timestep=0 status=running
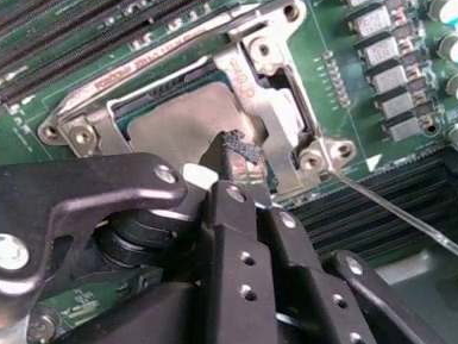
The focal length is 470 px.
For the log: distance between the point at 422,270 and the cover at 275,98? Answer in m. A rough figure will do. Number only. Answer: 0.11
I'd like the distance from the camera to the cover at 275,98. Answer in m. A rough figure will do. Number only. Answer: 0.16
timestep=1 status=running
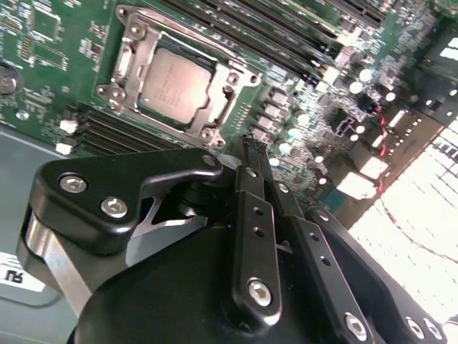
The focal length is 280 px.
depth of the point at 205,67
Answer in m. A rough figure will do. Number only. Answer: 0.19
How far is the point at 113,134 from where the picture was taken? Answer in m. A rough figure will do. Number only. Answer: 0.22
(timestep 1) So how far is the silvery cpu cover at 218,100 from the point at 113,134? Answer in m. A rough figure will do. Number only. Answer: 0.09
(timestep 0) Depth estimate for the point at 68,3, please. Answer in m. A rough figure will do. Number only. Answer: 0.15
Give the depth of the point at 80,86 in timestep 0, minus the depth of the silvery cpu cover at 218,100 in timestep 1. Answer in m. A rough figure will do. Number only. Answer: -0.04
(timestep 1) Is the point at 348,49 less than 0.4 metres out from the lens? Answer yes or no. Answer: yes
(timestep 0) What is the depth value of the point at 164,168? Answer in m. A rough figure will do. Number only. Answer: 0.11
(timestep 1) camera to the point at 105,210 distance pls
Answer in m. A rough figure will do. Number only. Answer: 0.07
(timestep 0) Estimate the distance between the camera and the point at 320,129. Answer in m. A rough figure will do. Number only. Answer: 0.18
